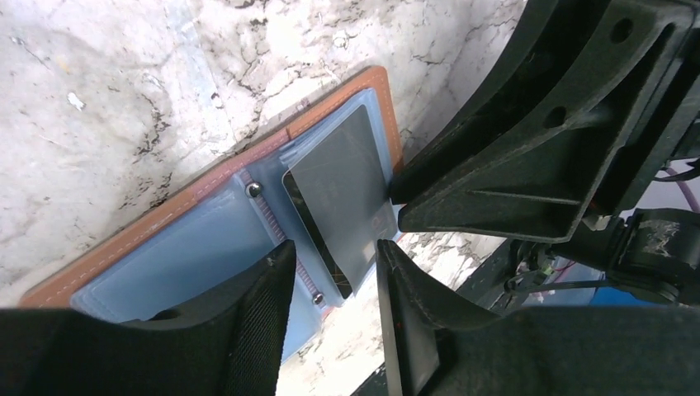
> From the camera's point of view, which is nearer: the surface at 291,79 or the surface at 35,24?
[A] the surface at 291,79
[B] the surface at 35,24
B
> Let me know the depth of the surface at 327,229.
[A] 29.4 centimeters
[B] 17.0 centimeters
B
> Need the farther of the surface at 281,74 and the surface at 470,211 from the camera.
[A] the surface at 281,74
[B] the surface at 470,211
B
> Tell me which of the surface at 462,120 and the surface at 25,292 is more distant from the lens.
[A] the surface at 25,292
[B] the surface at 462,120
B
